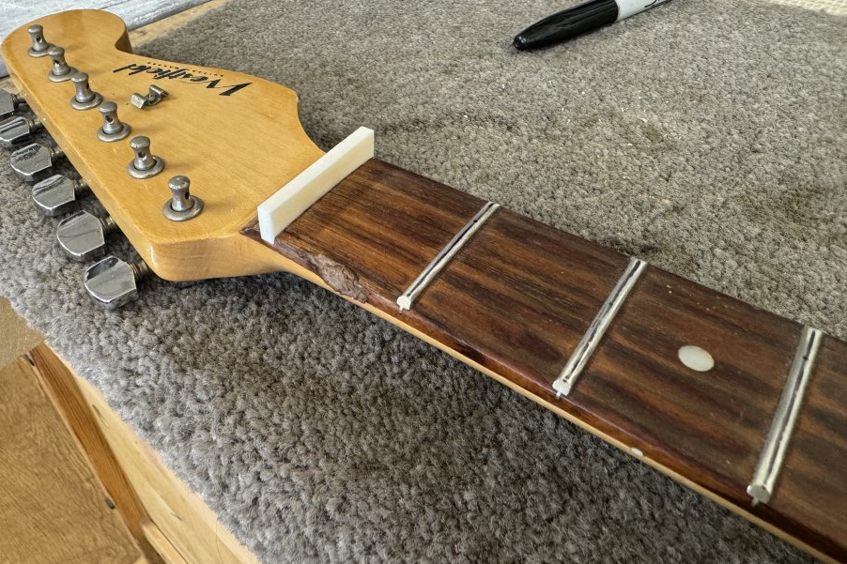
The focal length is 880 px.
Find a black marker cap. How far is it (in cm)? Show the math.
Pixel: (568, 23)
Endpoints: (514, 44), (618, 6)
Size in pixels = √((618 − 514)² + (44 − 6)²) = 111 px
Actual size ≈ 5.1 cm
Distance from the camera = focal length × actual size / size in pixels = 880 × 5.1 / 111 = 40.4 cm
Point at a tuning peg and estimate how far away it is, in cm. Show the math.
Pixel: (115, 281)
Endpoints: (84, 287), (148, 273)
Size in pixels = √((148 − 84)² + (287 − 273)²) = 66 px
Actual size ≈ 2.1 cm
Distance from the camera = focal length × actual size / size in pixels = 880 × 2.1 / 66 = 28.0 cm
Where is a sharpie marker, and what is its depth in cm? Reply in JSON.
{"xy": [625, 2], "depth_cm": 41.6}
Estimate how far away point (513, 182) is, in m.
0.330
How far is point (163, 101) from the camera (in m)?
0.335
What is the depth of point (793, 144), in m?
0.344
